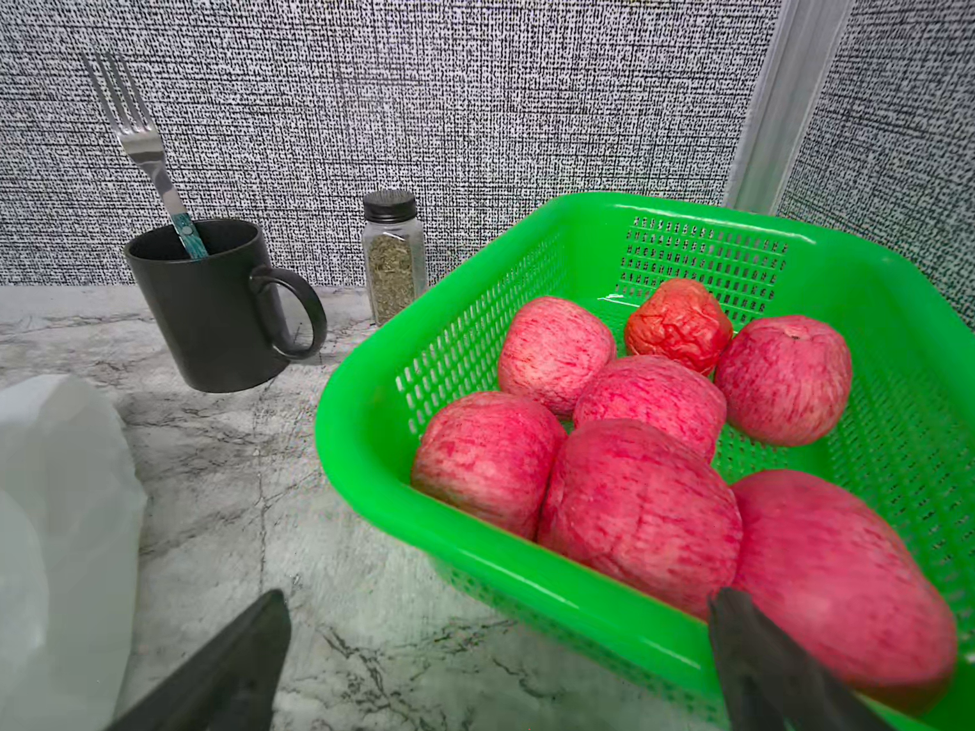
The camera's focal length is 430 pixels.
Tell me how much farther the gripper must advance to line up with the basket seen at (686, 213). Use millimeters.

330 mm.

To line the tool tip up with the basket seen at (686, 213), do you move up or down in the image?

Up.

Relative to my gripper, is the basket seen at (686, 213) on the left or the right?

Right.

